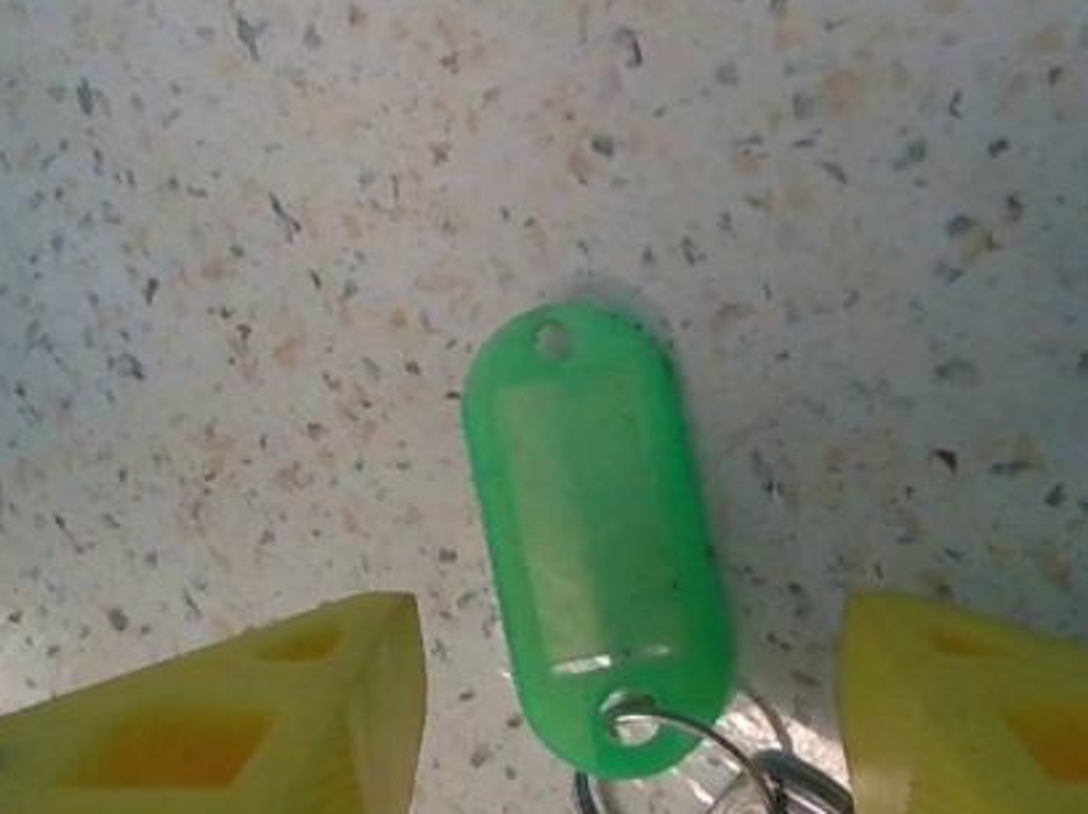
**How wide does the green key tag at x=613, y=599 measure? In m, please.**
0.023 meters

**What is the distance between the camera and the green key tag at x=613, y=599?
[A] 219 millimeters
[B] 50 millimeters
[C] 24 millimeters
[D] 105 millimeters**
D

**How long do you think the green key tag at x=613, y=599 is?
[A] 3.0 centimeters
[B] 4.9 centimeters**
B

